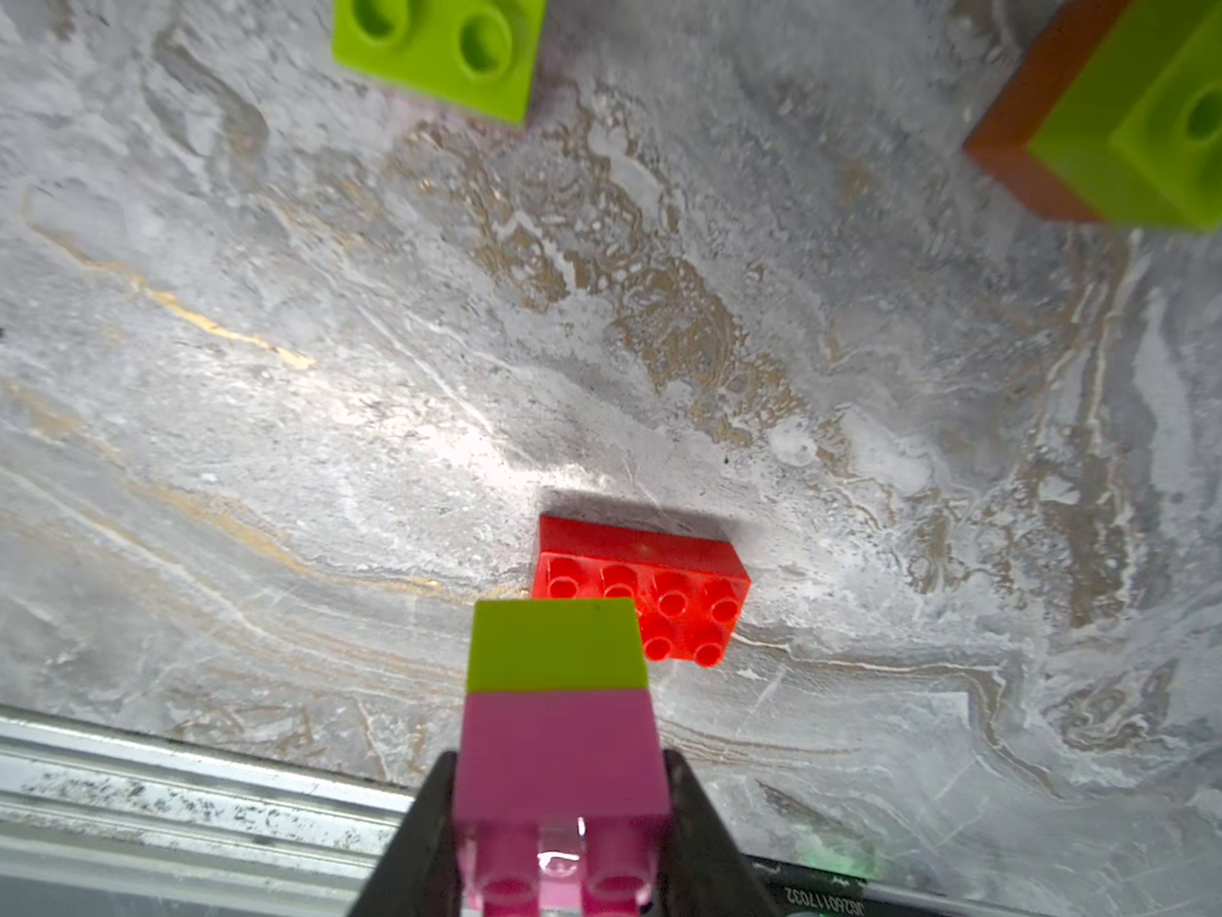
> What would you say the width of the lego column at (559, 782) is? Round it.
3 centimetres
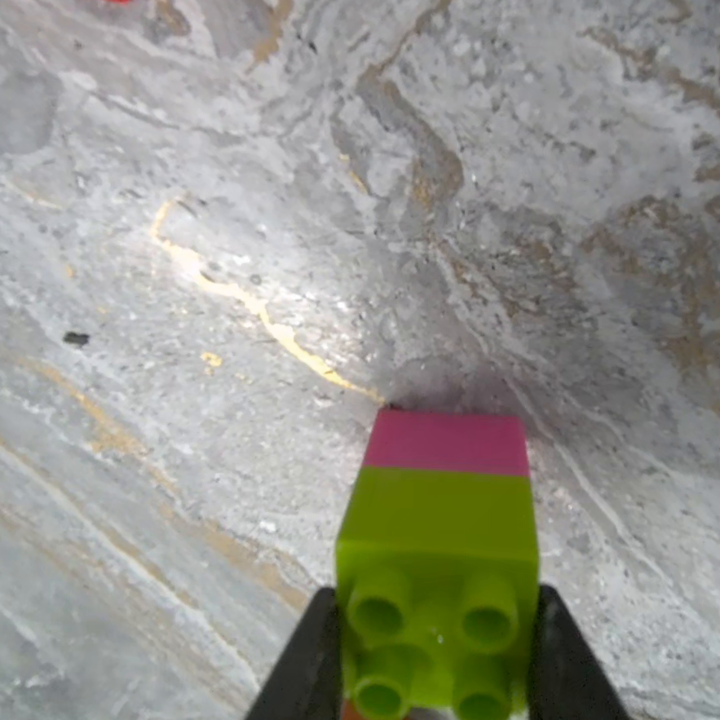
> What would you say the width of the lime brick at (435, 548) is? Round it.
3 centimetres
